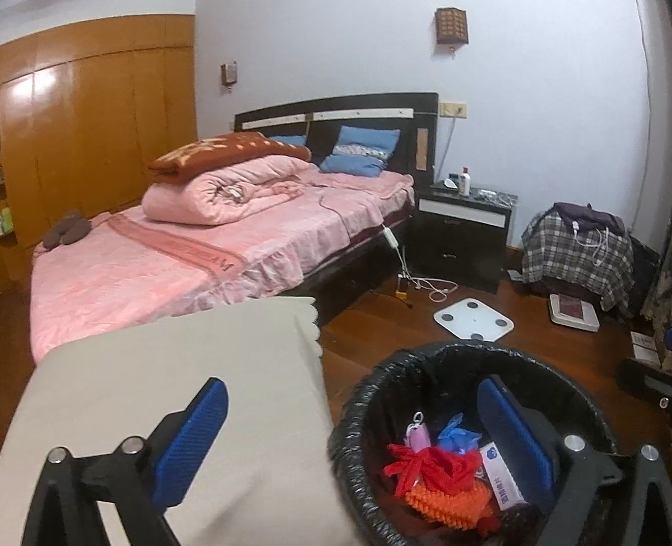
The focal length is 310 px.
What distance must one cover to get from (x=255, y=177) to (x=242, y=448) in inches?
46.82

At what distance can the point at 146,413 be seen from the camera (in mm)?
329

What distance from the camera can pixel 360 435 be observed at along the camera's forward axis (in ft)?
0.892

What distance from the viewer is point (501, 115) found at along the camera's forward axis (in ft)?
4.591

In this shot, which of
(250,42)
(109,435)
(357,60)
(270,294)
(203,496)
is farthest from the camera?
(250,42)

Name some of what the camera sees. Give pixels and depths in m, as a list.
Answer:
- beige cloth [164, 385]: 0.378 m

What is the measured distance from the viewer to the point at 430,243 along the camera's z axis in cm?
157.6

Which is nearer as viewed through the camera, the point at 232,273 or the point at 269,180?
the point at 232,273

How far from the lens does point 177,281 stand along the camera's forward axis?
2.652 feet

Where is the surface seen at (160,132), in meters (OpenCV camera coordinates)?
(-1.912, -1.538, 2.745)

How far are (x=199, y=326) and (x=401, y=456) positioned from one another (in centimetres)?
38.5

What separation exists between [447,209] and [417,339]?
0.668 metres

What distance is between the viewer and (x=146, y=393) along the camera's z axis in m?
0.362

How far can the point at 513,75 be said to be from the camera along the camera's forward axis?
1254 mm

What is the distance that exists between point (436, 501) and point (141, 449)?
344 mm

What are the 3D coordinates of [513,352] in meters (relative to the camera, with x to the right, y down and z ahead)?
(0.250, 0.111, 0.379)

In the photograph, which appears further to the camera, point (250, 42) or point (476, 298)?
point (250, 42)

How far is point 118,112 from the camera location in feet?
7.412
